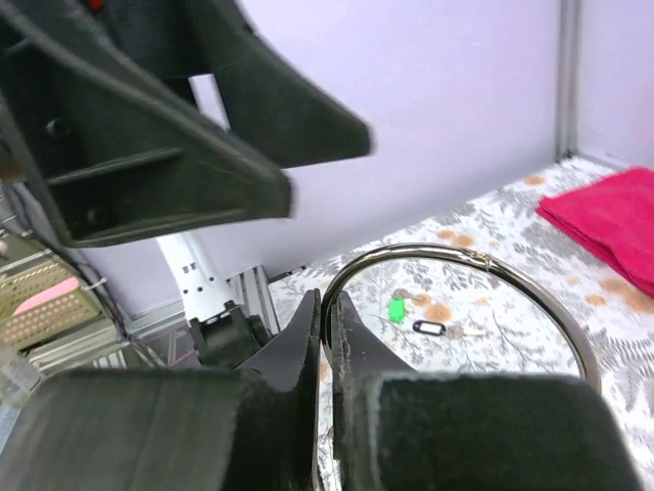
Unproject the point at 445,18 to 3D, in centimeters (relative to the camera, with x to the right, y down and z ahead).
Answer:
(20.2, -40.9, 70.1)

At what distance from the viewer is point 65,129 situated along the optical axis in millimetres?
127

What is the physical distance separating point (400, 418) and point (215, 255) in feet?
2.66

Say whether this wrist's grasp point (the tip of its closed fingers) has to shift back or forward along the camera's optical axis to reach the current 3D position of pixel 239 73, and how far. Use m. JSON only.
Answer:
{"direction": "forward", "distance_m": 0.028}

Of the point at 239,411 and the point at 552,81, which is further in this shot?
the point at 552,81

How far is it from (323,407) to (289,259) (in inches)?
30.06

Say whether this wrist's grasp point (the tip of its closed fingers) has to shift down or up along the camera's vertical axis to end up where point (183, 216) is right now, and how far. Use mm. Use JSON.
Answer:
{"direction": "up", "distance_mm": 29}

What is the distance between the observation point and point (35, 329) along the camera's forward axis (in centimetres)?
81.7

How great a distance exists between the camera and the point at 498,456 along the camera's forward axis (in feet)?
0.10

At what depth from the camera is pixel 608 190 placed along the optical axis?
677 millimetres

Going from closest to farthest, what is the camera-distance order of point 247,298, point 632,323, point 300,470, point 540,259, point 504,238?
point 300,470, point 632,323, point 540,259, point 504,238, point 247,298

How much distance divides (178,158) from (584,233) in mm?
666

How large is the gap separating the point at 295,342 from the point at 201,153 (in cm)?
5.9

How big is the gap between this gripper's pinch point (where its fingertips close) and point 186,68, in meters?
0.12

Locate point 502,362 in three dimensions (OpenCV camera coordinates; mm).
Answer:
(216, 142, 501)

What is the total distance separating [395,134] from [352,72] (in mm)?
154

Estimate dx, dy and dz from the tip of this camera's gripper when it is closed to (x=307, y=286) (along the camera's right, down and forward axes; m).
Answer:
(-0.044, 0.051, 0.610)

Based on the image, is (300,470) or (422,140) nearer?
(300,470)

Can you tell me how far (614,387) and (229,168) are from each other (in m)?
0.50

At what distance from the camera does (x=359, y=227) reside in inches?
33.89

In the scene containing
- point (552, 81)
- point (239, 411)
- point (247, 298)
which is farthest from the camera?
point (552, 81)

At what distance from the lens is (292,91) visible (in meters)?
0.17

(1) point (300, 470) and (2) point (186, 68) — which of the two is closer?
(1) point (300, 470)

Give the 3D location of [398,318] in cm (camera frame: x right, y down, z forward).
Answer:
(10.3, 10.4, 61.0)

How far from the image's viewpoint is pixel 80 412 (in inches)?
1.27

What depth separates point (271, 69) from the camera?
0.554ft

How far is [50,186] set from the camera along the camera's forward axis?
12.4 cm
